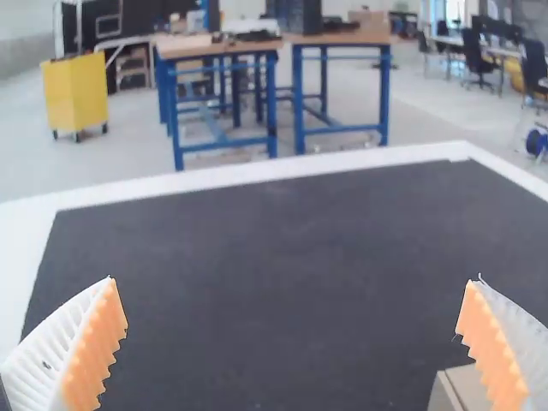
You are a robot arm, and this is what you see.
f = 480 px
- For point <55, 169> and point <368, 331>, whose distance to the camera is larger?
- point <55, 169>
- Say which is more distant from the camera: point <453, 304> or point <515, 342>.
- point <453, 304>
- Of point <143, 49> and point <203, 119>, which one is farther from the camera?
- point <143, 49>
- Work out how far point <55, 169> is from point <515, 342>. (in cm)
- 403 cm
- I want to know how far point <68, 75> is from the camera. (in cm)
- 412 cm
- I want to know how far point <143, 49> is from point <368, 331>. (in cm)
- 731 cm
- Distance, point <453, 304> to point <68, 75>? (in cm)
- 461 cm
